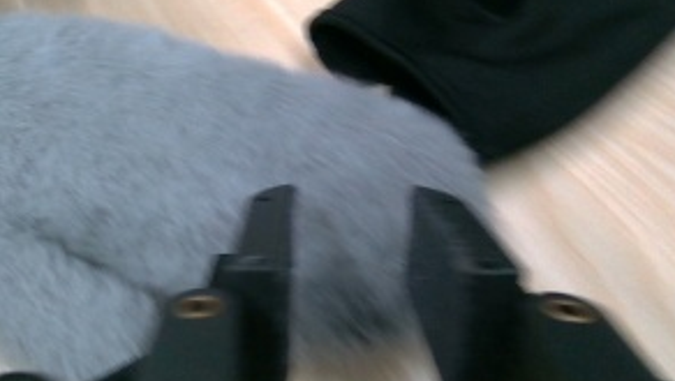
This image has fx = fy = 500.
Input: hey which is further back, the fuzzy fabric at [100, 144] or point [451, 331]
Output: The fuzzy fabric at [100, 144].
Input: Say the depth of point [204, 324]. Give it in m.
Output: 0.063 metres.
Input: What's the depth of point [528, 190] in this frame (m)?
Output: 0.158 metres.
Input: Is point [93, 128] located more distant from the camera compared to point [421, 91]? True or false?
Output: False.
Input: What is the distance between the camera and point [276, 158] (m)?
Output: 0.112 metres.
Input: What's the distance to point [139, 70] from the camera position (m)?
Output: 0.128 metres.
